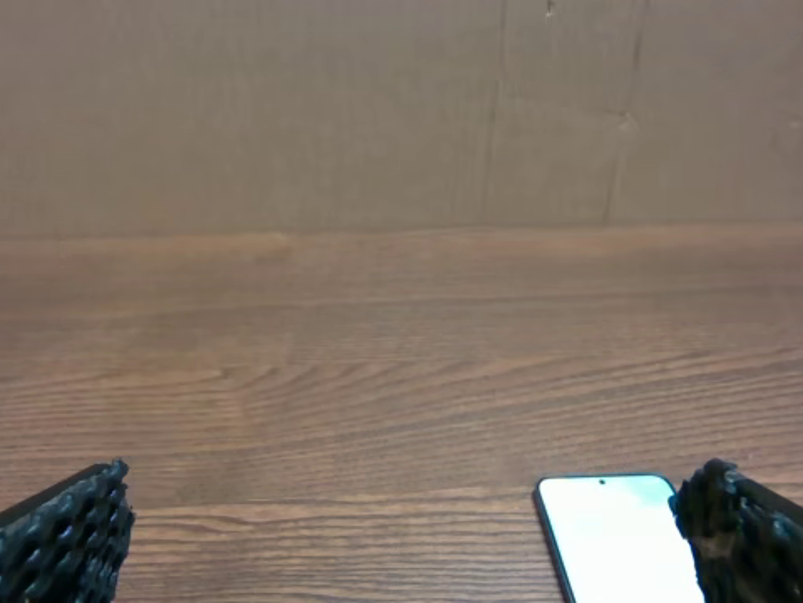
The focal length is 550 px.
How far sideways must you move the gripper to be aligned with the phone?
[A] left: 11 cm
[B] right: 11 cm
B
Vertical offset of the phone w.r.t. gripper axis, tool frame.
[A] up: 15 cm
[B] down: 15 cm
B
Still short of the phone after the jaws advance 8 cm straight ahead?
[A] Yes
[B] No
A
